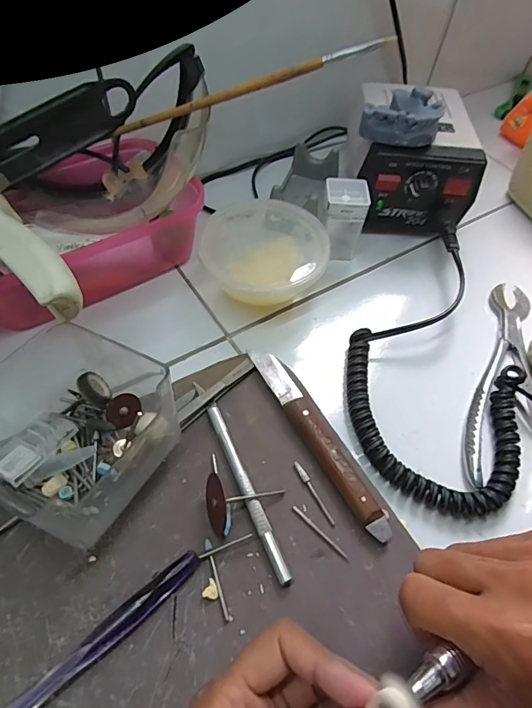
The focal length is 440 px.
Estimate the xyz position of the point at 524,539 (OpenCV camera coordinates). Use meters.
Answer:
(0.120, 0.086, 0.203)

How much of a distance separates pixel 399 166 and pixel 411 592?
316mm

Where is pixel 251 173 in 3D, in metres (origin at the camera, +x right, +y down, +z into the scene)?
(-0.015, -0.189, 0.457)

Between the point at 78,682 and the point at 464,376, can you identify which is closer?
the point at 78,682

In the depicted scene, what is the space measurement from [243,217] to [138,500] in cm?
24.4

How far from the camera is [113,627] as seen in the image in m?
0.22

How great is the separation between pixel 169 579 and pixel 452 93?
0.47 metres

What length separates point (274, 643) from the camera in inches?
7.43

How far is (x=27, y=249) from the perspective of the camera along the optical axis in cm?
23.9

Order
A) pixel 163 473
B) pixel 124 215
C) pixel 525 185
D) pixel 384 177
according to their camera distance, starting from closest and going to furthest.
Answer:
1. pixel 163 473
2. pixel 124 215
3. pixel 384 177
4. pixel 525 185

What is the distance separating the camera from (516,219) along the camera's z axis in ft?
1.47

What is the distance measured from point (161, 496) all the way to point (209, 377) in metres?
0.09

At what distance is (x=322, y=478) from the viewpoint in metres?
0.28

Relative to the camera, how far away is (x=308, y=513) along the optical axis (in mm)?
267

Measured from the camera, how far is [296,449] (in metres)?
0.29

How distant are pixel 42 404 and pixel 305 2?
0.47 metres

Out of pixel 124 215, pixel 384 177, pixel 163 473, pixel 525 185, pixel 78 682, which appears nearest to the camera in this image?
pixel 78 682

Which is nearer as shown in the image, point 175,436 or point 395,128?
point 175,436

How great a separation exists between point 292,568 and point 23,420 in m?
0.18

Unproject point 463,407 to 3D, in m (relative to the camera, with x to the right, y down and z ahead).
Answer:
(0.143, 0.039, 0.316)

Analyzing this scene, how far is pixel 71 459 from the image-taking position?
0.852ft

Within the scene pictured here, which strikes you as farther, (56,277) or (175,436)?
(175,436)

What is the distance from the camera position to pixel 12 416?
263 millimetres
